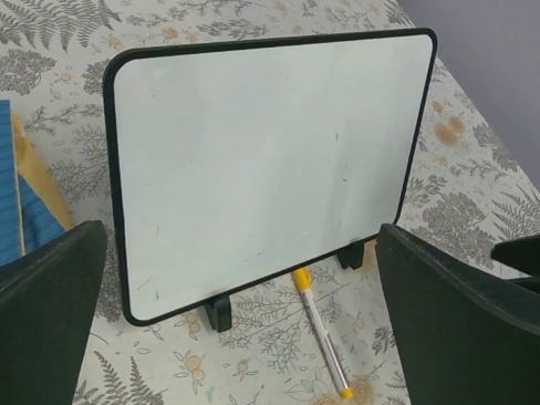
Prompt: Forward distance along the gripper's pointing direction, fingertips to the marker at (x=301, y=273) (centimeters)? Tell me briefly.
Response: Roughly 13.8 centimetres.

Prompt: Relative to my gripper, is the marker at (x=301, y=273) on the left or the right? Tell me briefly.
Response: Easy: right.

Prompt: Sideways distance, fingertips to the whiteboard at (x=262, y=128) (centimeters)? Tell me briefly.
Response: Close to 1.1 centimetres right.

